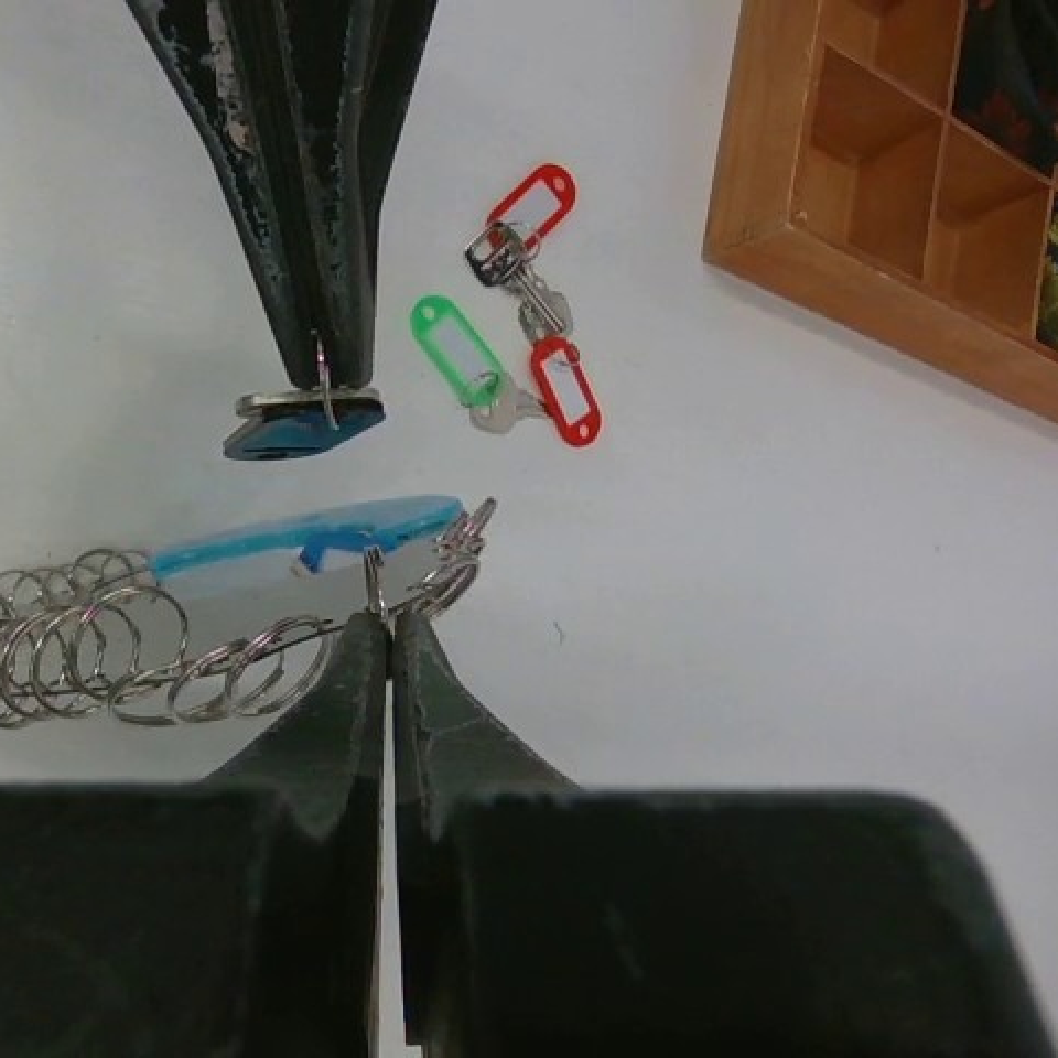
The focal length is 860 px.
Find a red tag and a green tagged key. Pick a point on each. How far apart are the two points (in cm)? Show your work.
Red tag: pixel (563, 384), depth ~ 35.7 cm
Green tagged key: pixel (450, 340), depth ~ 33.7 cm
Gap in the image plane ~ 5.0 cm
Depth gap = 35.7 - 33.7 = 2.0 cm
Straight-line distance = sqrt(gap in the image plane**2 + depth gap**2) = sqrt(5.0**2 + 2.0**2) = 5.4 cm
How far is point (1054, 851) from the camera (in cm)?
50.0
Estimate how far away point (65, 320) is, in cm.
28.0
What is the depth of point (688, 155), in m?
0.392
